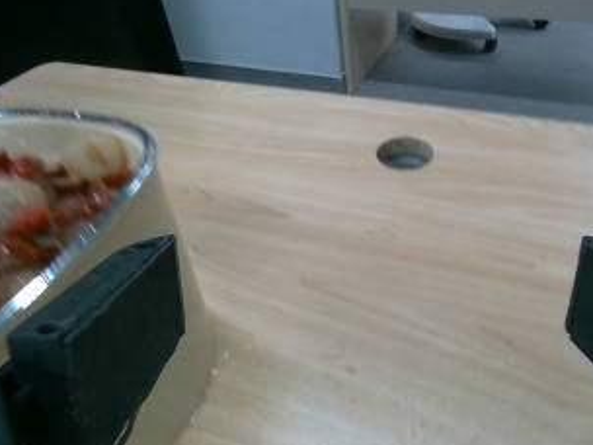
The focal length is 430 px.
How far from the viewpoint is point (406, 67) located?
1.724 m

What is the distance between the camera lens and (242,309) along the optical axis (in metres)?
0.274

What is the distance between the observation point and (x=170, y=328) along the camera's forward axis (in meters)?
0.086

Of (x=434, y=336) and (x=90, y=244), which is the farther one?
(x=434, y=336)

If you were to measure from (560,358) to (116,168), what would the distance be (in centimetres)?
24.4

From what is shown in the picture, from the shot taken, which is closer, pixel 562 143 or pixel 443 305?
pixel 443 305

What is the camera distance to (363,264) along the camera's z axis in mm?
283

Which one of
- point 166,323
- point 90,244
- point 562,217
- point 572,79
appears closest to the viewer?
point 166,323

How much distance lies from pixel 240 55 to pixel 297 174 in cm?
152.0

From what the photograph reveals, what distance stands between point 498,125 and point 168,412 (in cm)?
34.6

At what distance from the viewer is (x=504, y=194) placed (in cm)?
31.0

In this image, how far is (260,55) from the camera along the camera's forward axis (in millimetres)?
1686

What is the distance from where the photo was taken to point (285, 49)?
5.320ft

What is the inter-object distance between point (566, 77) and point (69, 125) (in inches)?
69.68

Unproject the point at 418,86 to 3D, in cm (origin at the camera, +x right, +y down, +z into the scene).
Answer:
(47.1, -52.2, 159.4)

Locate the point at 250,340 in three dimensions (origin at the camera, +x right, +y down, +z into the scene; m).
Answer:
(-0.027, 0.071, 0.256)

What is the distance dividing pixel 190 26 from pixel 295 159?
1600 mm

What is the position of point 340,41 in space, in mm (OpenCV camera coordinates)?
(159, -643, 1499)

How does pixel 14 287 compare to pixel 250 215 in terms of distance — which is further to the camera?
pixel 250 215

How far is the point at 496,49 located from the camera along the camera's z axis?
1721 mm

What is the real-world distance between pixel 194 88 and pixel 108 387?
0.488 metres

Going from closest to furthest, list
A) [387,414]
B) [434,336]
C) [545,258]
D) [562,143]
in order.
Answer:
[387,414], [434,336], [545,258], [562,143]

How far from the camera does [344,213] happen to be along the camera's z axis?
32.2 cm
